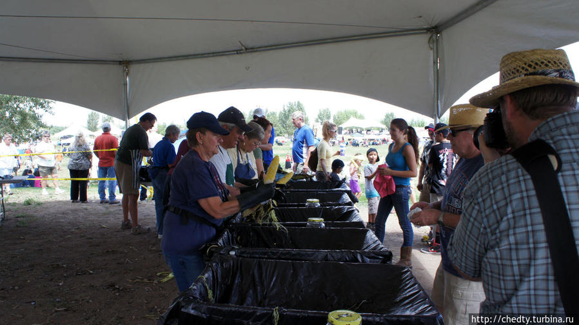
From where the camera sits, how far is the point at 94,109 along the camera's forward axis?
6.16 meters

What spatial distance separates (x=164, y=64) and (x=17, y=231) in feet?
12.8

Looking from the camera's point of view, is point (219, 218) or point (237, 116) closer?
point (219, 218)

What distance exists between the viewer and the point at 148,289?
11.6ft

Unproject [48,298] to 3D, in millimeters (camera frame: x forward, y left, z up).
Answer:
(3324, 2425, -1367)

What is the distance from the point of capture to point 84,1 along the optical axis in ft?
11.9

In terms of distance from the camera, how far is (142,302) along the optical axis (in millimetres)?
3248

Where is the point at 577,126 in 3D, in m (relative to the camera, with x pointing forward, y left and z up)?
(0.86, -0.75, 0.10)

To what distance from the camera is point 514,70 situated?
1053mm

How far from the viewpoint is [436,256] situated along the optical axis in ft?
14.8

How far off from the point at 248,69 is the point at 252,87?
311 millimetres

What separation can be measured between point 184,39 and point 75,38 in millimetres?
1538

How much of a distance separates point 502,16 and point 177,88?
4948 millimetres

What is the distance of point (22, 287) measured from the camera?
357 centimetres

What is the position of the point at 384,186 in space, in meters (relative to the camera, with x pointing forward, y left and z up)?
(4.03, -1.16, -0.30)

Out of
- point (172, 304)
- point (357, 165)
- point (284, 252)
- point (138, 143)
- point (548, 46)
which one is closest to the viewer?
point (172, 304)

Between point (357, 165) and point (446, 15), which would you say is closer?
point (446, 15)

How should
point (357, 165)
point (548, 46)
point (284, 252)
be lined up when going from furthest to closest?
point (357, 165)
point (548, 46)
point (284, 252)

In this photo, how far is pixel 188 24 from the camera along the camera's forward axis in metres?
4.41

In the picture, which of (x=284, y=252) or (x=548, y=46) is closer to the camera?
(x=284, y=252)

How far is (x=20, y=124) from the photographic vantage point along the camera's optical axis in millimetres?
18266

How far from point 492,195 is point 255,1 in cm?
352

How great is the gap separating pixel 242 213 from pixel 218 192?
841mm
